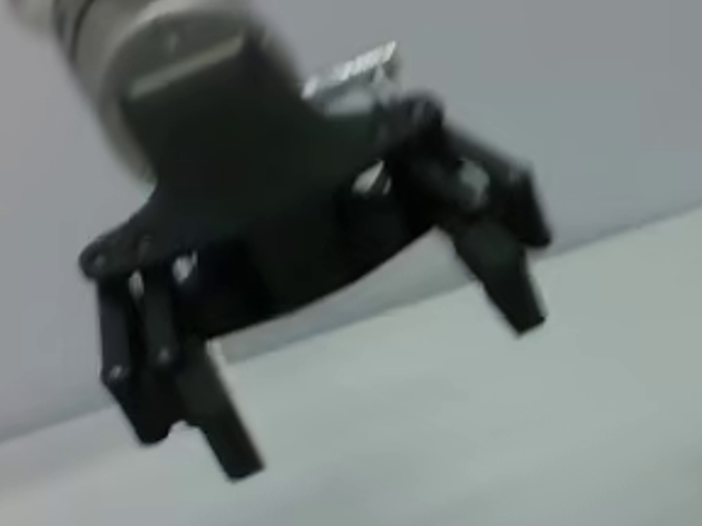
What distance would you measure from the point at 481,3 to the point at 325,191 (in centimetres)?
54.4

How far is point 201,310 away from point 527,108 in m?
0.56

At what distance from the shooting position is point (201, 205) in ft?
1.24

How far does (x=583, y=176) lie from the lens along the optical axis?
0.94 metres

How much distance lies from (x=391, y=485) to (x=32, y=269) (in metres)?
0.32

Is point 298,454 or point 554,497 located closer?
point 554,497

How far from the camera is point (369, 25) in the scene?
899 millimetres

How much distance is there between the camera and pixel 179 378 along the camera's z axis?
382 millimetres

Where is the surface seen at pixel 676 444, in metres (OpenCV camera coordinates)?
(0.136, 0.076, 0.607)

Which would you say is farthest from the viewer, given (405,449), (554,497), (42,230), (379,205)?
(42,230)

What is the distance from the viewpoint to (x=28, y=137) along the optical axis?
2.857 ft

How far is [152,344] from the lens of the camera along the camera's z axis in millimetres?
386

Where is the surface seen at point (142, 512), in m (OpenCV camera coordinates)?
(-0.098, 0.118, 0.703)

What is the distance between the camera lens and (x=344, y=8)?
2.936 ft

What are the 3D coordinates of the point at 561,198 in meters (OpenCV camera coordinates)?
(0.135, -0.042, 0.943)

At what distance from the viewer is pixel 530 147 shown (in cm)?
93.2

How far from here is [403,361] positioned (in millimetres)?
816

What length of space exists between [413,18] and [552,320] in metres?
0.21

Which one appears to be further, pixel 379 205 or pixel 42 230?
pixel 42 230

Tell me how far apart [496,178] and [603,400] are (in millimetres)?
307

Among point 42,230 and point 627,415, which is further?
point 42,230

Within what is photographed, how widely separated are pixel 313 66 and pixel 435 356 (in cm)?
20.3

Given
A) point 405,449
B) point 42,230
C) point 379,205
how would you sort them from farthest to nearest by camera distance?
point 42,230 → point 405,449 → point 379,205
